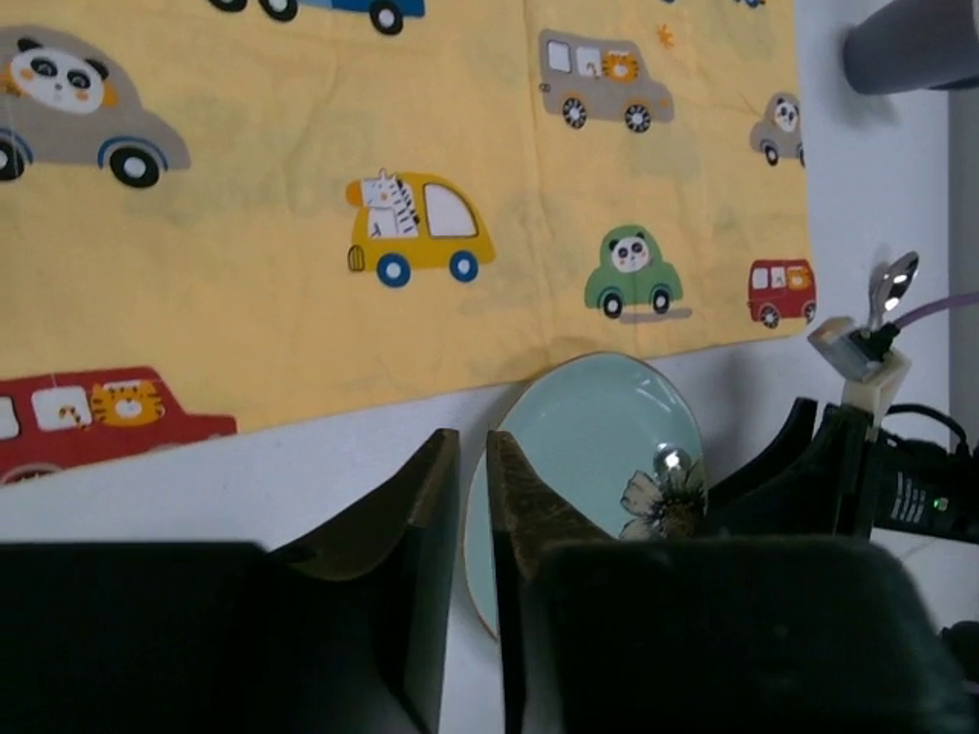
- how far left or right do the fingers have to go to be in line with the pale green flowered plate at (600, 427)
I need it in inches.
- Something like 3.0 in to the right.
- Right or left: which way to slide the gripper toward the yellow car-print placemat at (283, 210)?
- The yellow car-print placemat at (283, 210)? left.
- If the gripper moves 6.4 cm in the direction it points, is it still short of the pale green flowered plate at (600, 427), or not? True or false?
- True.
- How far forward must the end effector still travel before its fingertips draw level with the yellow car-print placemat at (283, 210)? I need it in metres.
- About 0.157 m, forward only.
